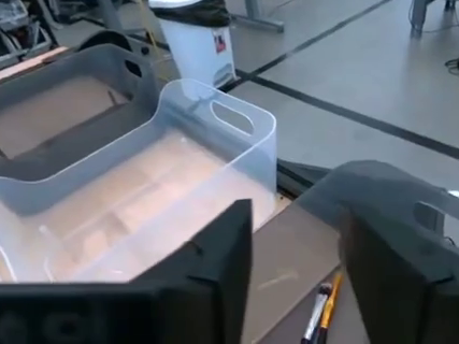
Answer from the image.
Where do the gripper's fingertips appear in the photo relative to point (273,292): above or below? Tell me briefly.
The gripper's fingertips appear above point (273,292) in the photo.
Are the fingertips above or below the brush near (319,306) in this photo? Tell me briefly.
In the photo, the fingertips are above the brush near (319,306).
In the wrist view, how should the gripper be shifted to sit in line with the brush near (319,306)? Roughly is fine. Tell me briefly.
Slide 26 mm right and 113 mm down.
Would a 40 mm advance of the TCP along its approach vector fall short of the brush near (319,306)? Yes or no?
yes
